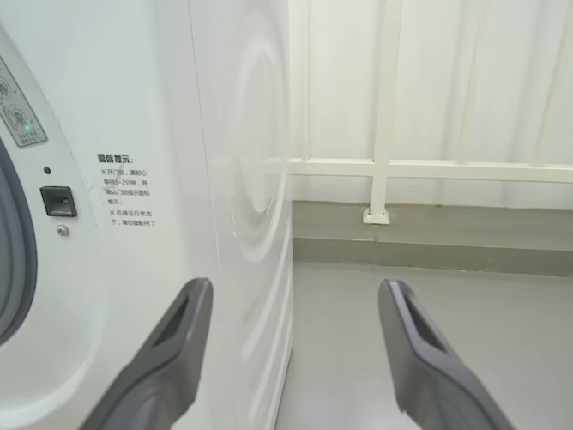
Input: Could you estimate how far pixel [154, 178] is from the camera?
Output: ~25 centimetres
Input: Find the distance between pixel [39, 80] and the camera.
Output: ~23 centimetres
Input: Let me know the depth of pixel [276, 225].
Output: ~56 centimetres
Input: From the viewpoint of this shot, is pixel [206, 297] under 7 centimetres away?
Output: no
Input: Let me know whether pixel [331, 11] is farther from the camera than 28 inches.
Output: yes
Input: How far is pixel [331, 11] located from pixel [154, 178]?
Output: ~86 centimetres
